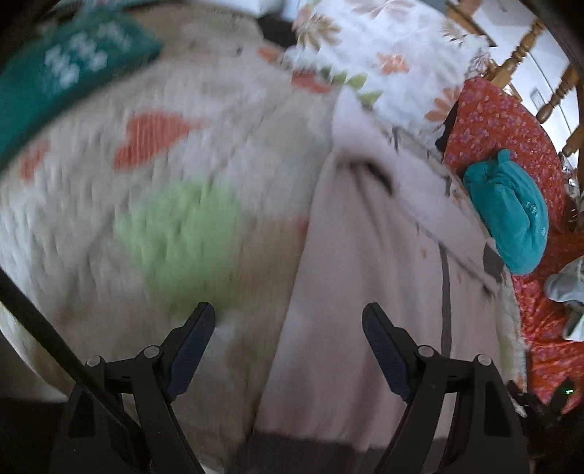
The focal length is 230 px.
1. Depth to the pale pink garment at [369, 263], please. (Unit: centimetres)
About 18.1 centimetres.
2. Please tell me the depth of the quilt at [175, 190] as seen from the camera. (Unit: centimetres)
13.5 centimetres or so.
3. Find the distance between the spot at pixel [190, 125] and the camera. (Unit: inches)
Depth: 6.6 inches.
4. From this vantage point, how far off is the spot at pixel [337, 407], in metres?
The spot at pixel [337, 407] sits about 0.116 metres away.
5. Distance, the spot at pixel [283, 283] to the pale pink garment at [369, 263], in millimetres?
I get 83 millimetres.
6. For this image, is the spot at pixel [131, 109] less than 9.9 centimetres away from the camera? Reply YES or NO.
NO
